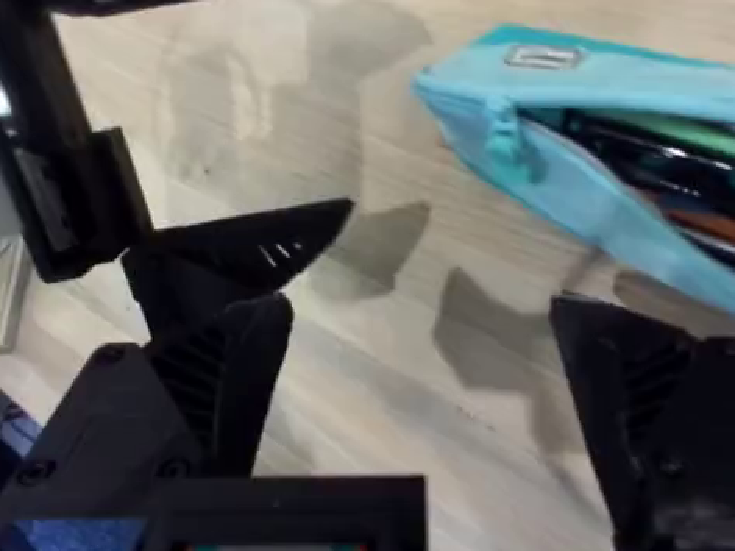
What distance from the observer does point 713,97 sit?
175 millimetres

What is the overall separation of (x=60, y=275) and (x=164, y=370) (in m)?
0.11

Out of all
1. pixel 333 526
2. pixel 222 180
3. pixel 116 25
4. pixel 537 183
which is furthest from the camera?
pixel 116 25

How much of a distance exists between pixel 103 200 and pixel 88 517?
17.3 centimetres

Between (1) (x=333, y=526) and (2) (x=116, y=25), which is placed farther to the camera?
(2) (x=116, y=25)

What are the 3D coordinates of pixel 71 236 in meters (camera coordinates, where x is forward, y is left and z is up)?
(0.237, 0.117, 0.016)

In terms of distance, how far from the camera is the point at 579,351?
0.16m

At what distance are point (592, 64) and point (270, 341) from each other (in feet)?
0.54

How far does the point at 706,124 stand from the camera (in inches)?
8.95

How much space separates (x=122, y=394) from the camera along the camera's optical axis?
0.14 m

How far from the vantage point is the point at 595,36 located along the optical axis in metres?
0.28

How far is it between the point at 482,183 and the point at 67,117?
0.661ft

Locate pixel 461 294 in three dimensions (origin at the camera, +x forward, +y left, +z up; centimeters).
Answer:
(33.1, -5.5, -1.1)

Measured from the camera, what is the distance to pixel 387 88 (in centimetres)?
34.9

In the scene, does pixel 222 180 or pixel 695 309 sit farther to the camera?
pixel 222 180

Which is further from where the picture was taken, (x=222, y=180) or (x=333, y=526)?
(x=222, y=180)

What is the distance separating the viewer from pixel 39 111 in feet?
0.70

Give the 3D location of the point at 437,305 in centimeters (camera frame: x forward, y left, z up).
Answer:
(33.9, -4.2, -1.8)

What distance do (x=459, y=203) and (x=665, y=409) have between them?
22.2 centimetres

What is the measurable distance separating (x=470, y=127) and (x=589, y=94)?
58 millimetres

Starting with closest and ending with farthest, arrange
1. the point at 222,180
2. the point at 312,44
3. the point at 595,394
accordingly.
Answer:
the point at 595,394 → the point at 312,44 → the point at 222,180

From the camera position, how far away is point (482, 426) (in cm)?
32.7

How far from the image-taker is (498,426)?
32.3cm
